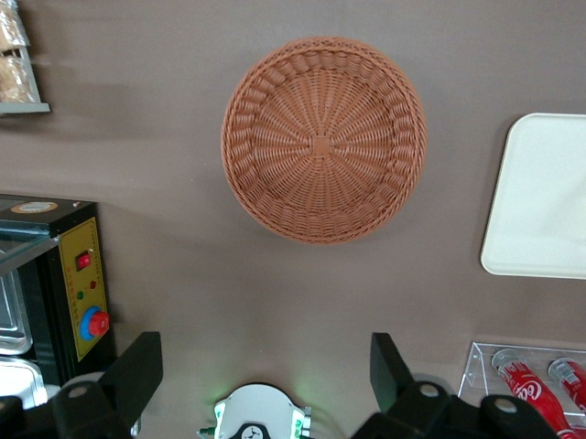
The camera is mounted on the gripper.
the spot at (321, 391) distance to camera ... 29 inches
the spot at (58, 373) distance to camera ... 22 inches
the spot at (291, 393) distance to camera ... 29 inches
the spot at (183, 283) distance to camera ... 26 inches
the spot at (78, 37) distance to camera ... 21 inches
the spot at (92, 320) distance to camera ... 24 inches
